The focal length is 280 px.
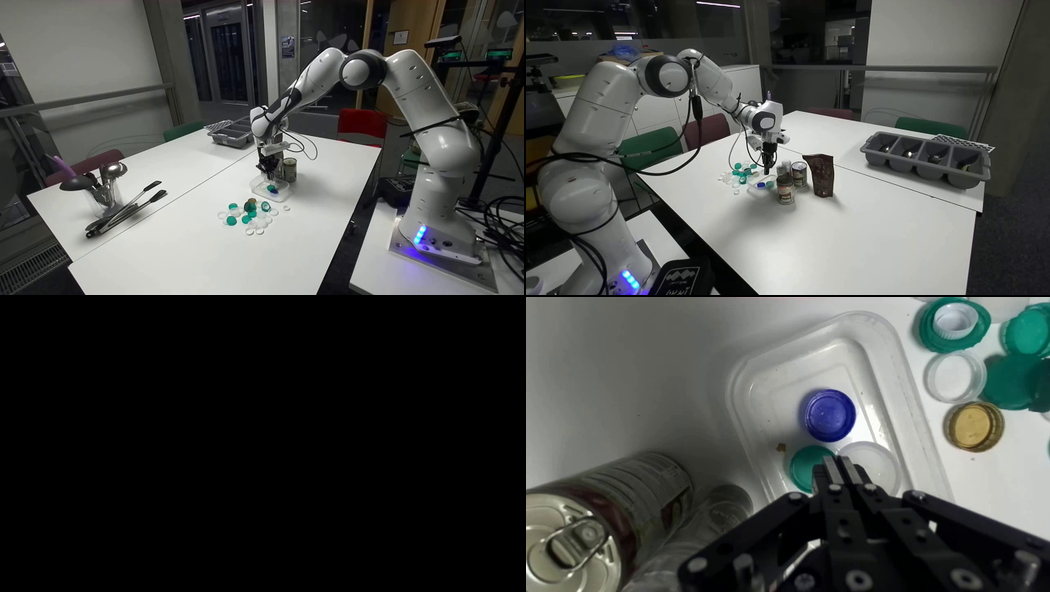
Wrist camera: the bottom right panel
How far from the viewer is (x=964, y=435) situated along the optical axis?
228 millimetres

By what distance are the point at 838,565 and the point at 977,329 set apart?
0.209 m

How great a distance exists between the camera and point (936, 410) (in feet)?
0.744

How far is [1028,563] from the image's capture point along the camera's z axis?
84 millimetres

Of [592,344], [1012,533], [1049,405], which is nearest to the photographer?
[1012,533]

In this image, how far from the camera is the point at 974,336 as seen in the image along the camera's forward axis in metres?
0.199

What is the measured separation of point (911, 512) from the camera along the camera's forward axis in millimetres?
100

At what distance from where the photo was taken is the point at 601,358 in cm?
22.2

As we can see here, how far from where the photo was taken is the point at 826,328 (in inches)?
8.56

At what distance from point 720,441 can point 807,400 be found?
7.9 cm

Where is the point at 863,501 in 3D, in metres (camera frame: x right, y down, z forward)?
(0.033, 0.024, 0.117)

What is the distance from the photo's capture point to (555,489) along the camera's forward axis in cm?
13.3

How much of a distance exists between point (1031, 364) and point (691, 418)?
256 millimetres

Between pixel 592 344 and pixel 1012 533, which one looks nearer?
pixel 1012 533

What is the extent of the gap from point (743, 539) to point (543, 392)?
235mm

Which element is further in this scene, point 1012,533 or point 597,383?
point 597,383

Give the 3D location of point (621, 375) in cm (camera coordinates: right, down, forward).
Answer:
(-13.0, -5.5, 22.4)

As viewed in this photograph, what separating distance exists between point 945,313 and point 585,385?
0.284 metres

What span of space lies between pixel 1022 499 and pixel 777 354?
0.783 feet

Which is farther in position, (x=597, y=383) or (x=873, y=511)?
(x=597, y=383)

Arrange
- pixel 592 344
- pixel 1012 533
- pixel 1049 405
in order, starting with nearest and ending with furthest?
pixel 1012 533, pixel 1049 405, pixel 592 344

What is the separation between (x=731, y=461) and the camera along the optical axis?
0.234m

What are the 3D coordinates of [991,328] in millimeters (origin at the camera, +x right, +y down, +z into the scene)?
(161, -89, 218)
